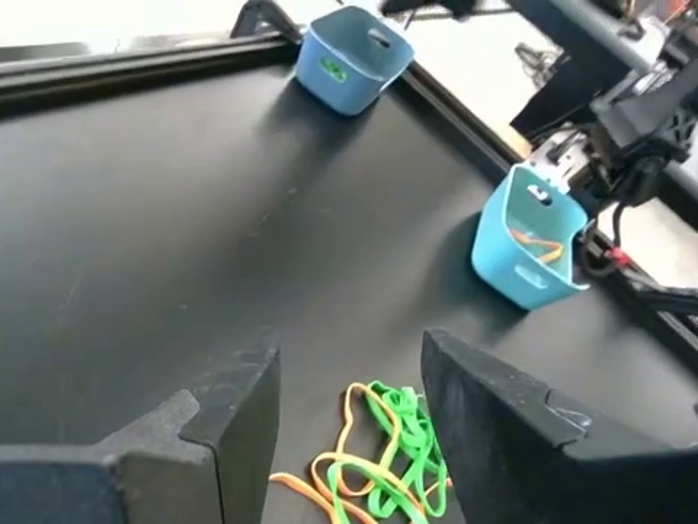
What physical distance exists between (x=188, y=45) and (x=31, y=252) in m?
0.263

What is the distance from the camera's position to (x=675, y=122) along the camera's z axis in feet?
1.655

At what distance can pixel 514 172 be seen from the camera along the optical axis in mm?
509

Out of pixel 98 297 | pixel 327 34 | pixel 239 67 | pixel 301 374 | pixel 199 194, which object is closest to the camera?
pixel 98 297

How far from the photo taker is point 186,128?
390 millimetres

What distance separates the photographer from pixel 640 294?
0.578 metres

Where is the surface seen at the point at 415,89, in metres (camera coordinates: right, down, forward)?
(0.085, -0.224, 0.623)

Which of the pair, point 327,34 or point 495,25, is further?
point 495,25

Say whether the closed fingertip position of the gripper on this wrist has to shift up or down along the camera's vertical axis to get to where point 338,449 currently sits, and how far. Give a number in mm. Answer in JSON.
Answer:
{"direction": "down", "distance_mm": 94}

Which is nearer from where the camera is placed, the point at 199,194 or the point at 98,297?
the point at 98,297

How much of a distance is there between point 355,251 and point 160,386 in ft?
0.657

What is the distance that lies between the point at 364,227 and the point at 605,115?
321 millimetres

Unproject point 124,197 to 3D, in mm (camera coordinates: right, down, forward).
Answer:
(-158, -46, 320)

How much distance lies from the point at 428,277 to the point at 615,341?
0.240m

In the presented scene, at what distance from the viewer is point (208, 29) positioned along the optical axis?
0.495m

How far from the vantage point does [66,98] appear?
1.132 feet

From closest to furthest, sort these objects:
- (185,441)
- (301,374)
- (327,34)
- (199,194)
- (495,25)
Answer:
(185,441)
(301,374)
(199,194)
(327,34)
(495,25)

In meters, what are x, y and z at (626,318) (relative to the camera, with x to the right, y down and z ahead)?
(0.314, 0.064, 0.560)

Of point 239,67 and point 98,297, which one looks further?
point 239,67

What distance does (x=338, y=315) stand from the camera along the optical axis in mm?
354

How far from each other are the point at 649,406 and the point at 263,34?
554mm

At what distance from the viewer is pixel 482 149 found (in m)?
0.610

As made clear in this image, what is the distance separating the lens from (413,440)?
31.2 cm

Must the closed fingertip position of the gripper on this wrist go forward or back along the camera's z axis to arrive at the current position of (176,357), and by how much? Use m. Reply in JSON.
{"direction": "forward", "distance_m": 0.163}

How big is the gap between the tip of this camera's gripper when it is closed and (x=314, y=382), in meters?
0.211

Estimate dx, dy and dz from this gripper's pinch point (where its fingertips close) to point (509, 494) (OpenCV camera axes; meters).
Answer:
(0.022, 0.014, -0.040)

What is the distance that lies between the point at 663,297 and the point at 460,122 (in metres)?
0.316
